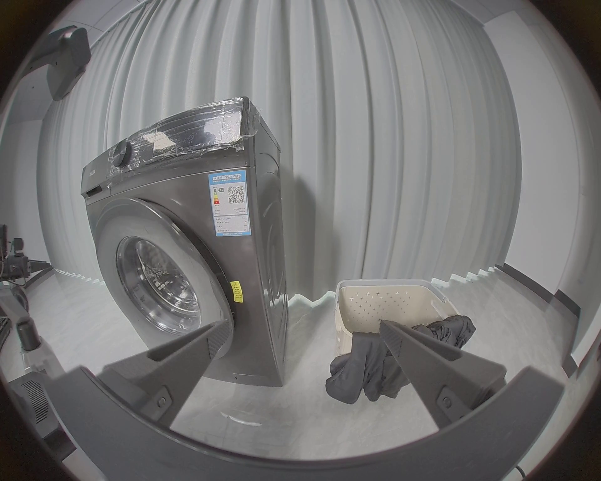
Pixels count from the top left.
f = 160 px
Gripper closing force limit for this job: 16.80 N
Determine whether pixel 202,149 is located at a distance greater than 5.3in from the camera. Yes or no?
yes
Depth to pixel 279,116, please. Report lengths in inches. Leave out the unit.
25.1
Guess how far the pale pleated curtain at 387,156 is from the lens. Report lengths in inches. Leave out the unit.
28.2
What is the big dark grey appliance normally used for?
Washing clothes
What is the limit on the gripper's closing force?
16.80 N
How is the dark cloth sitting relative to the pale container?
Draped over its rim
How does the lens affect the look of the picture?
It is a wide fisheye view that bends straight lines and leaves the corners dark.
